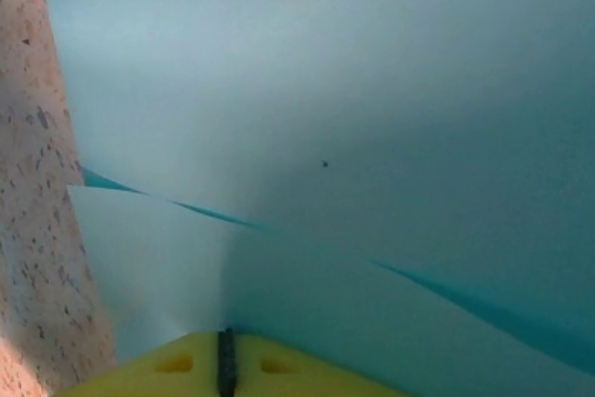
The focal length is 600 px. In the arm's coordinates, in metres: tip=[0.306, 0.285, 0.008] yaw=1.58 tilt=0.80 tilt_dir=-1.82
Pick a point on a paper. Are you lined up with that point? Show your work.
Paper: pixel (176, 271)
Spot straight below the gripper: (238, 359)
Gap right in the picture ≈ -0.014 m
Gap up in the picture ≈ 0.011 m
Picture right, in the arm's axes = (cos(yaw), sin(yaw)) = (cos(1.58), sin(1.58)) = (-0.009, 1.000)
Picture up, in the arm's axes = (-sin(yaw), cos(yaw)) = (-1.000, -0.009)
Move = gap right × picture right + gap up × picture up = -0.014 × (-0.009, 1.000) + 0.011 × (-1.000, -0.009) = (-0.011, -0.014) m
Goal = tip + move = (0.306, 0.285) + (-0.011, -0.014) = (0.295, 0.271) m
Distance to move = √((-0.011)² + (-0.014)²) = 0.018 m
Lined up (within 0.02 m)? 0.018 < 0.02, so yes
